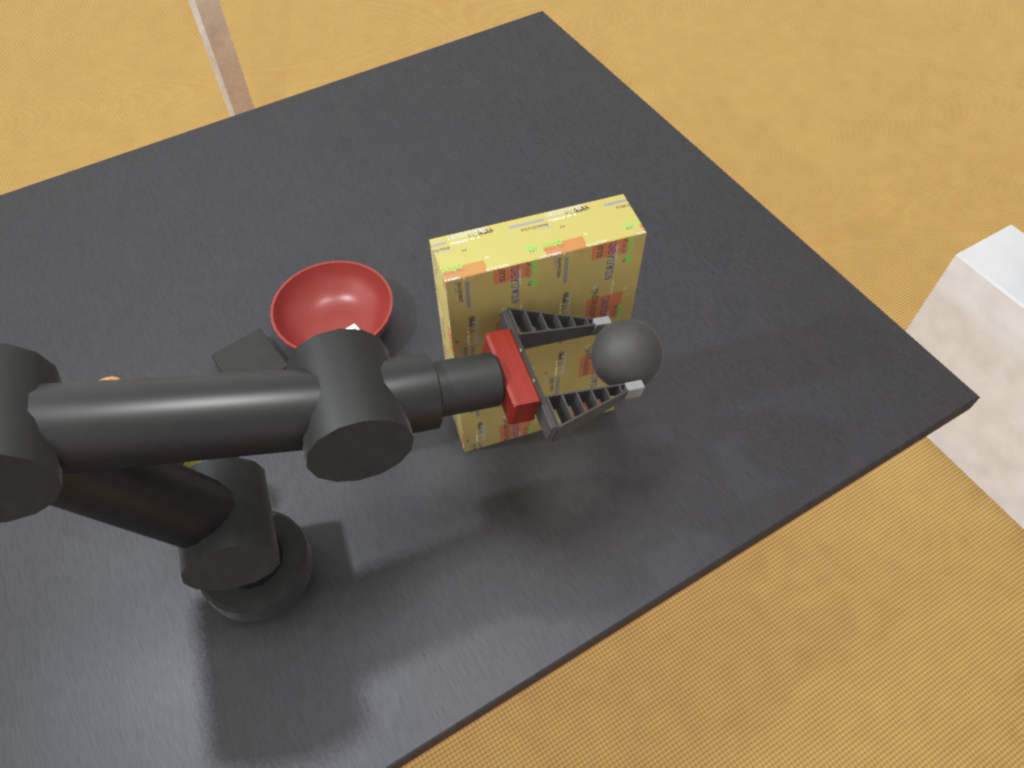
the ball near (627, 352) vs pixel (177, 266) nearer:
the ball near (627, 352)
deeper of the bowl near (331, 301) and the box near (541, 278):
the bowl
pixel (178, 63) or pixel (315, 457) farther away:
pixel (178, 63)
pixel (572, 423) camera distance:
66.1 cm
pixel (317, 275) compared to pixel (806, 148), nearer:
pixel (317, 275)
